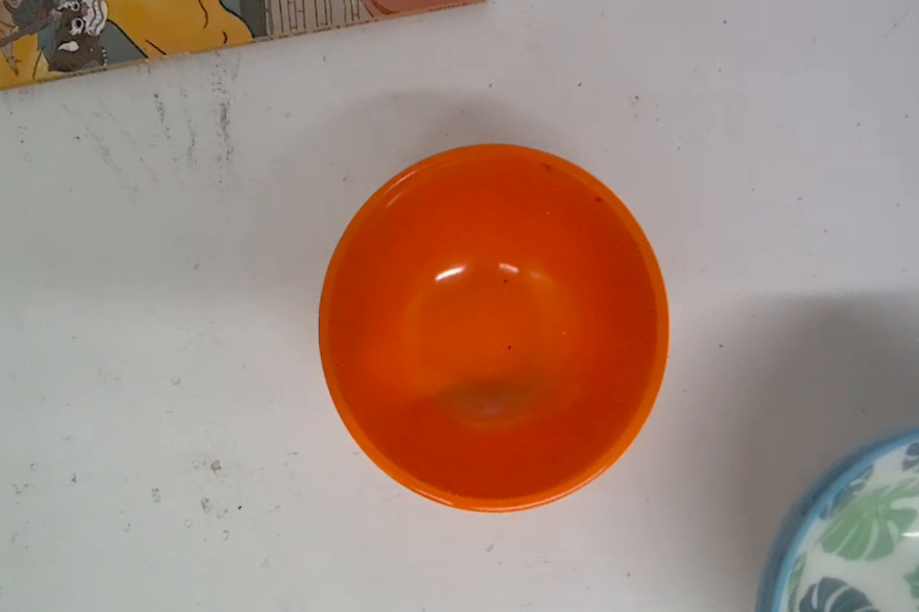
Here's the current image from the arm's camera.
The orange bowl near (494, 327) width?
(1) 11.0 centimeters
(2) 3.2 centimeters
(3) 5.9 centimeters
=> (1) 11.0 centimeters
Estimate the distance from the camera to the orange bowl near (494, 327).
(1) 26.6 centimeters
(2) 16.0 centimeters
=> (1) 26.6 centimeters
